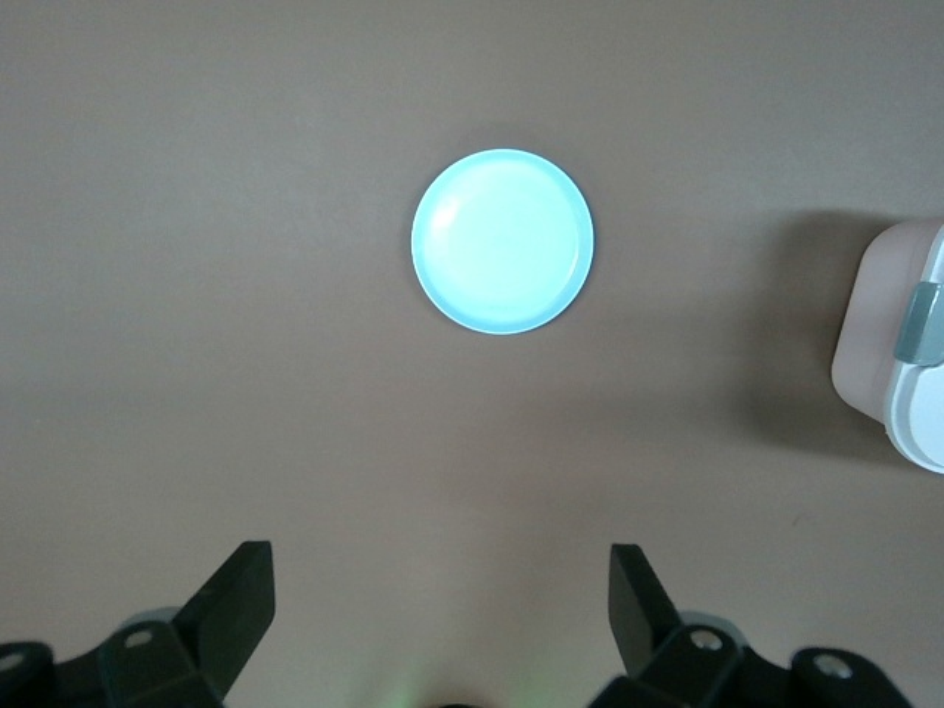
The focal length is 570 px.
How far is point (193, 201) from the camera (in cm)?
60.7
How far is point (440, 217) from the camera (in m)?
0.59
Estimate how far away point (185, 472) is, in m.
0.67
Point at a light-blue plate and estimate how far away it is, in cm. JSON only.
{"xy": [503, 227], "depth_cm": 59.1}
